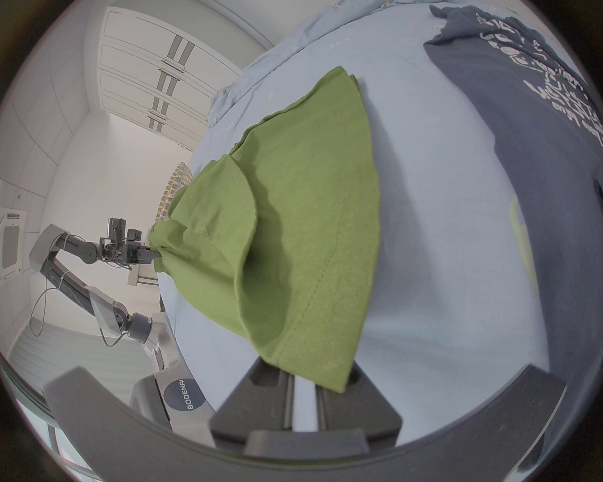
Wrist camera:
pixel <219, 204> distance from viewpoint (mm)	186
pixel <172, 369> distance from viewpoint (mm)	214
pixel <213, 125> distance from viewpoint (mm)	759
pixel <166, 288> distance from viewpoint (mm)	396
